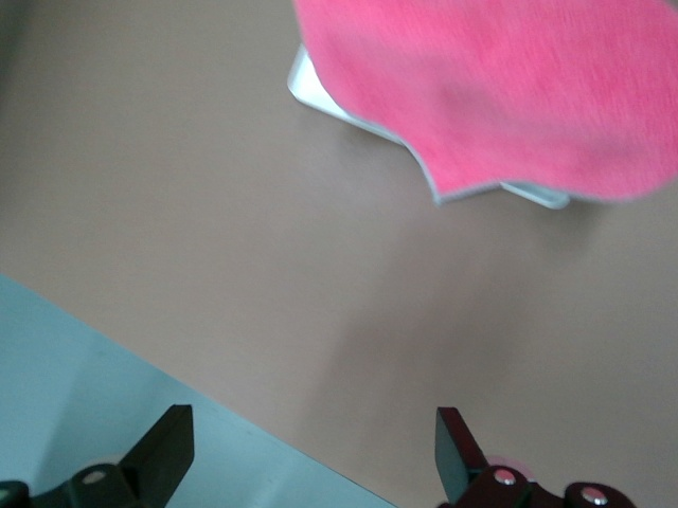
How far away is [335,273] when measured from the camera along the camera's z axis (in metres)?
0.345

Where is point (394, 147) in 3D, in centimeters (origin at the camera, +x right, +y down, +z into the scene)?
(4.1, -8.8, 32.5)

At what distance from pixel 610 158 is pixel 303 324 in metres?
0.250

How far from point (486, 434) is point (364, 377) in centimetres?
11.1

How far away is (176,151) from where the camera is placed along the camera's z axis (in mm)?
353

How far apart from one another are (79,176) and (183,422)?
321 mm

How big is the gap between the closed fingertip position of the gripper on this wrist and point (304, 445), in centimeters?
23.2

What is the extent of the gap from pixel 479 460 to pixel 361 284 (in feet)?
0.762

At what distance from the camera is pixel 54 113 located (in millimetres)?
366

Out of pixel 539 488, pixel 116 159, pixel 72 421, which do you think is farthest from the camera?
pixel 72 421

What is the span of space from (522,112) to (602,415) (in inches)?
10.29

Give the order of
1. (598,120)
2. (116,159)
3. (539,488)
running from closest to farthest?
(539,488)
(598,120)
(116,159)

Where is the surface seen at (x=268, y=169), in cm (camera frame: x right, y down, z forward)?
(-6.2, -7.4, 34.3)

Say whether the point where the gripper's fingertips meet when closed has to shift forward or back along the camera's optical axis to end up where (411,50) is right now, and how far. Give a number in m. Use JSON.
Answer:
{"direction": "forward", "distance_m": 0.041}

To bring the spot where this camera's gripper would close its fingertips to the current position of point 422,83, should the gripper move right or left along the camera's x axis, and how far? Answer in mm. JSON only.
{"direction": "right", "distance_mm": 54}

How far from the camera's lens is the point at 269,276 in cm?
35.4

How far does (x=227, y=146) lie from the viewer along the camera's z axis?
34.6 centimetres

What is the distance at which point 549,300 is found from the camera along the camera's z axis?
1.059 ft

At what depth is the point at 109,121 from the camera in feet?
1.177

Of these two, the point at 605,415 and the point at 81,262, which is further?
the point at 81,262

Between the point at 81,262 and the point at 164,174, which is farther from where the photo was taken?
the point at 81,262

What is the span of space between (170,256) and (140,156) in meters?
0.092

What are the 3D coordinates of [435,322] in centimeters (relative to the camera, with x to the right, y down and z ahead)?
(7.7, 5.2, 33.7)

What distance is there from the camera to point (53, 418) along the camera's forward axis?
48.24 inches

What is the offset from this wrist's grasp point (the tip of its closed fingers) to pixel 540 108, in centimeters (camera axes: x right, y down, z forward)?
(11.0, -13.8, 4.0)

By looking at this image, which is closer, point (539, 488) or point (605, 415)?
point (539, 488)

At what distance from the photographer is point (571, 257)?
31.7 centimetres
